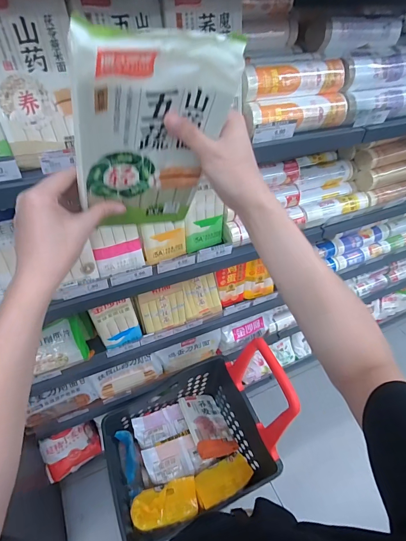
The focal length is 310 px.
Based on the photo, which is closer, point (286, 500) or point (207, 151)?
point (207, 151)

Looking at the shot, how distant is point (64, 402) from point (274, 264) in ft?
3.313

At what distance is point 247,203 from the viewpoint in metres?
0.340

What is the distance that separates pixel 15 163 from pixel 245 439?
1008 mm

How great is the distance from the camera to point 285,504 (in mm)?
870

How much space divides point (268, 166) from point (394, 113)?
0.315m

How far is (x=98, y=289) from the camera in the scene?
742mm

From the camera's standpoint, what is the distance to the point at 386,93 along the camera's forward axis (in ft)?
2.399

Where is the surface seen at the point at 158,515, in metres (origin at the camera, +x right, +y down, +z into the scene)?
(-0.122, 0.670, 0.861)

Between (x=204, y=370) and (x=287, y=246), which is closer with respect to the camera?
(x=287, y=246)

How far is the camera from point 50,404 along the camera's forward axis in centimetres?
105.7

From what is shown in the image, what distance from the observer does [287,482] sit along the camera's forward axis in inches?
34.58

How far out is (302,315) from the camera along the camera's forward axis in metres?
0.374

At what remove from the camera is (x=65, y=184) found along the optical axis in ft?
1.078

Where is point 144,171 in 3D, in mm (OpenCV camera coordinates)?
(-63, -107, 341)

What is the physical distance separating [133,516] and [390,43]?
4.740 feet

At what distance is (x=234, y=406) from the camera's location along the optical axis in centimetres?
106.6

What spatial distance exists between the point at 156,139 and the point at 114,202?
0.100m

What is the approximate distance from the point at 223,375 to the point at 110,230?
665 millimetres

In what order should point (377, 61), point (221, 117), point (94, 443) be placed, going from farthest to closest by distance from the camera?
1. point (94, 443)
2. point (377, 61)
3. point (221, 117)

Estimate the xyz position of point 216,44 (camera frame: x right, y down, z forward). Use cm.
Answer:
(1.1, -17.3, 24.1)

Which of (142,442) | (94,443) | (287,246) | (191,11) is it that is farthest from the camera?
(94,443)

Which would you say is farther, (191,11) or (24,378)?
(191,11)
